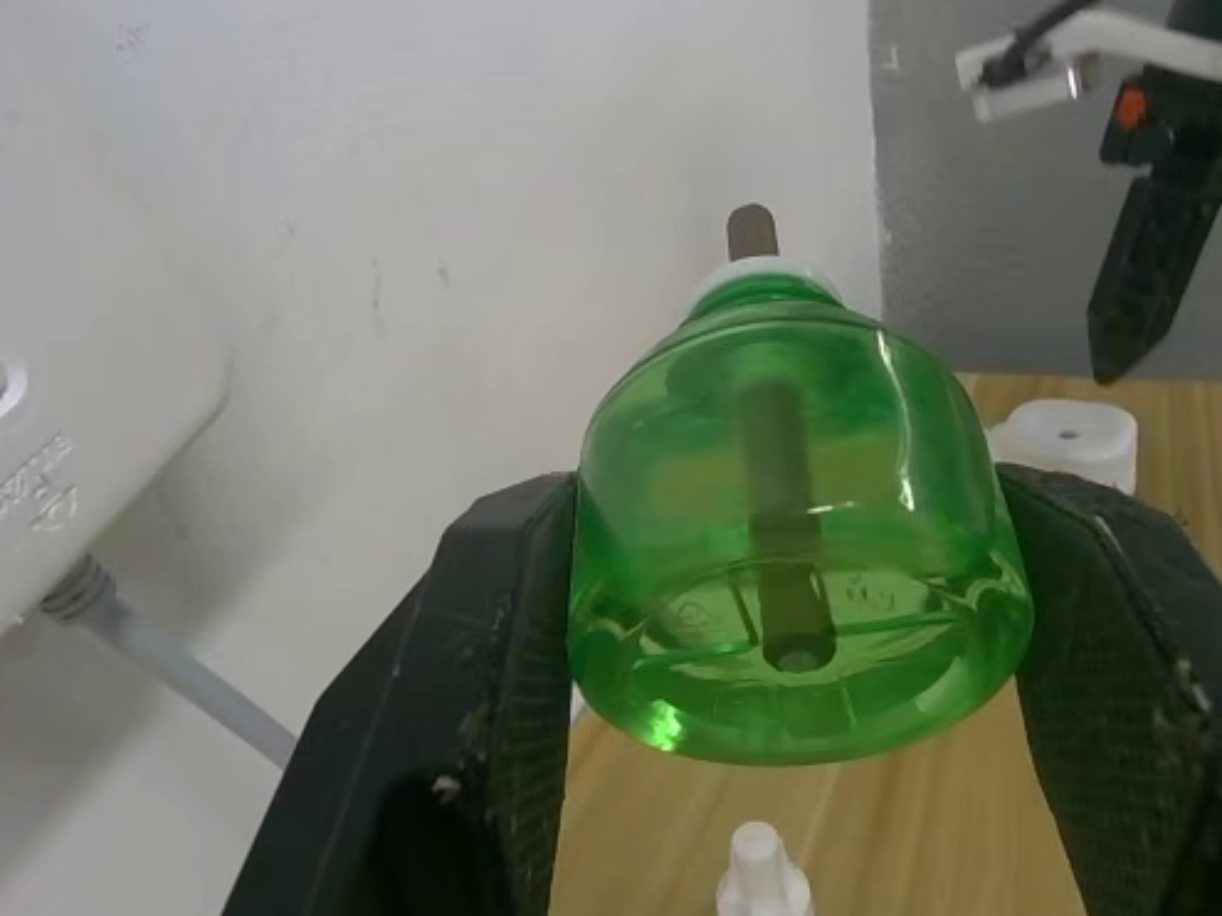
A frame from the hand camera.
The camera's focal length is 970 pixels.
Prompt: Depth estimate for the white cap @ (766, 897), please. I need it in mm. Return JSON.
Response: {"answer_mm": 258}

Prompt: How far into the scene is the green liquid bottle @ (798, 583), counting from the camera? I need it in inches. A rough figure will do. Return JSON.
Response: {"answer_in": 3}

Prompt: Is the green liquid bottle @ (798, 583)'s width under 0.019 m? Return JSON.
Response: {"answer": false}

